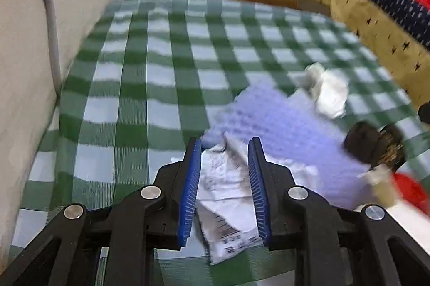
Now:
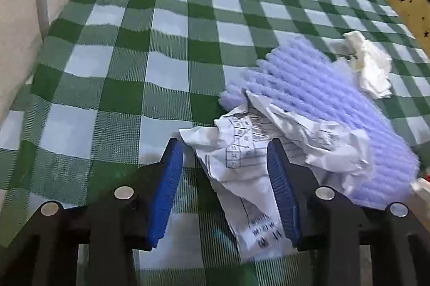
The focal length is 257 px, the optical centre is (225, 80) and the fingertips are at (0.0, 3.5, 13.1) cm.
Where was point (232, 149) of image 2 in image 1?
[209, 176]
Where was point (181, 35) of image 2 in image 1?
[170, 85]
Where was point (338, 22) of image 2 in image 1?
[302, 57]
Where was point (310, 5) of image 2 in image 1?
[277, 45]
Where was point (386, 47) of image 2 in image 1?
[346, 73]
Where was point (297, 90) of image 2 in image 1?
[262, 125]
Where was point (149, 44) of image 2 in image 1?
[146, 94]
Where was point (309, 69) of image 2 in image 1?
[270, 106]
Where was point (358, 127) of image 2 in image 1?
[314, 148]
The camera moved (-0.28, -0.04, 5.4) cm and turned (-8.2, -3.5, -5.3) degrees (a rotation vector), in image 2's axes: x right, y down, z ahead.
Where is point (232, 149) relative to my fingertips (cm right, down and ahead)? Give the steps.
Same point in image 1: (209, 176)
Lens distortion: too large to triangulate
Estimated depth ≈ 13.1 cm
Right of the camera = (x - centre x) * depth / focal length = (232 - 225) * 13.1 / 257 = 0.4 cm
Down from the camera = (y - centre y) * depth / focal length = (149 - 80) * 13.1 / 257 = 3.5 cm
Offset = (right, down, depth) - fingertips = (0.4, 3.5, 13.1) - (0.0, 3.5, 13.1) = (0.4, 0.0, 0.0) cm
Between the fingers? yes
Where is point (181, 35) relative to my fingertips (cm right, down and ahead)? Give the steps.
Same point in image 1: (170, 85)
Lens distortion: small
Corrected for the turn = (170, 85) rotated by (8.2, 3.5, 5.3) degrees = (187, 44)
Disparity in y = 44 - 35 = 9 px, too small to triangulate
Estimated depth ≈ 21.1 cm
Right of the camera = (x - centre x) * depth / focal length = (181 - 225) * 21.1 / 257 = -3.6 cm
Down from the camera = (y - centre y) * depth / focal length = (35 - 80) * 21.1 / 257 = -3.7 cm
Offset = (right, down, depth) - fingertips = (-3.6, -3.7, 21.1) - (0.0, 3.5, 13.1) = (-3.6, -7.2, 8.0) cm
Between the fingers? no
